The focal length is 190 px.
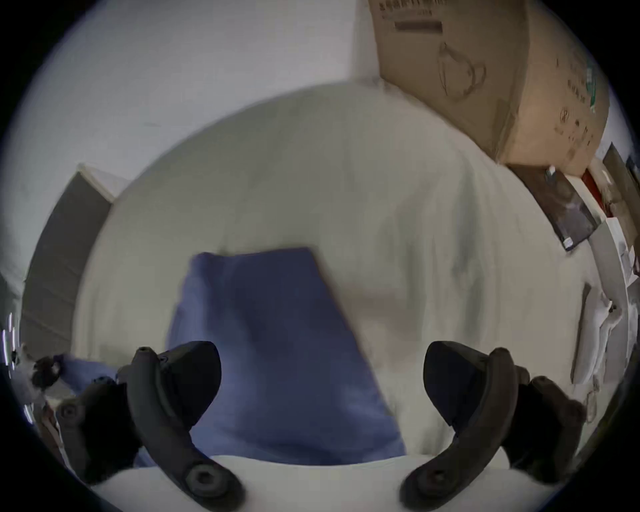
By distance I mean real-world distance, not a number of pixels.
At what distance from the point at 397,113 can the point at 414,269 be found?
0.996 ft

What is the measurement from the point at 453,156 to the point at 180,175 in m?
0.513

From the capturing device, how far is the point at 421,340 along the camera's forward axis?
10.6cm

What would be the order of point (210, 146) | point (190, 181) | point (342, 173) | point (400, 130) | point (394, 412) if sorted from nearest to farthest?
point (394, 412), point (342, 173), point (400, 130), point (190, 181), point (210, 146)

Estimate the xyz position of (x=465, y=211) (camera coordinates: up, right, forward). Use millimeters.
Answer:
(43, 139, 143)

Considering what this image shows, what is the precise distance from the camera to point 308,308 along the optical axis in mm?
132

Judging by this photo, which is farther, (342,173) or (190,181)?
(190,181)

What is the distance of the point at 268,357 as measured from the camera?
11.9 centimetres

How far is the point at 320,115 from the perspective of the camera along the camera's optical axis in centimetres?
29.8

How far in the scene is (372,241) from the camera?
0.148 metres

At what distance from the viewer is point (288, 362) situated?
0.379 feet

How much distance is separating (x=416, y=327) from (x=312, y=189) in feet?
0.526

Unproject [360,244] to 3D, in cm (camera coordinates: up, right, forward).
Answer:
(1.0, 3.3, 15.0)

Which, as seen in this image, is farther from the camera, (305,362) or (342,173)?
(342,173)

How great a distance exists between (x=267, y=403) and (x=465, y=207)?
0.237 m

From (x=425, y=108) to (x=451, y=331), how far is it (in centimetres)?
40.1

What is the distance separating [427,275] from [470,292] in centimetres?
3.8

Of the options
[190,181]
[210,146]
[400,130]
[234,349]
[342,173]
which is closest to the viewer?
[234,349]

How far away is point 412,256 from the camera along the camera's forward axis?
135 mm

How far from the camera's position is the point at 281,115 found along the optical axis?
1.130 feet

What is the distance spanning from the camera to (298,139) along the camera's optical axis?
0.850 feet

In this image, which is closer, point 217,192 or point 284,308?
point 284,308

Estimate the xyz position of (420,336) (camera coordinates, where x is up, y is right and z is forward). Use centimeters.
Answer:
(-5.3, 6.7, 10.7)
